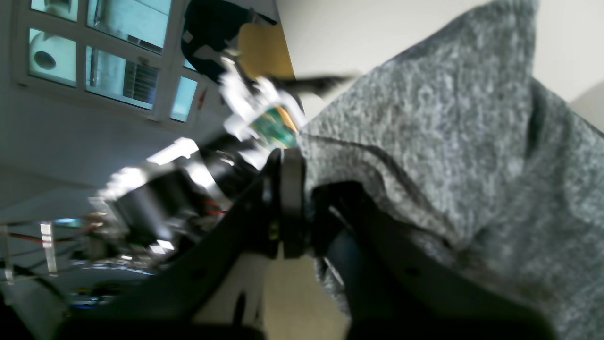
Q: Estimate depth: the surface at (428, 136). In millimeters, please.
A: Around 85 millimeters
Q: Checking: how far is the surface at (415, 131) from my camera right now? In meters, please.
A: Around 0.086 meters
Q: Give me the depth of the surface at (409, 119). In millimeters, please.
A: Around 85 millimeters
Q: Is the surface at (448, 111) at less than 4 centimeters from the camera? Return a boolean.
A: False
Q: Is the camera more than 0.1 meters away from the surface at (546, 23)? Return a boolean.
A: True
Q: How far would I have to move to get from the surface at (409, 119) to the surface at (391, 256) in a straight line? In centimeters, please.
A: Around 4.7 centimeters
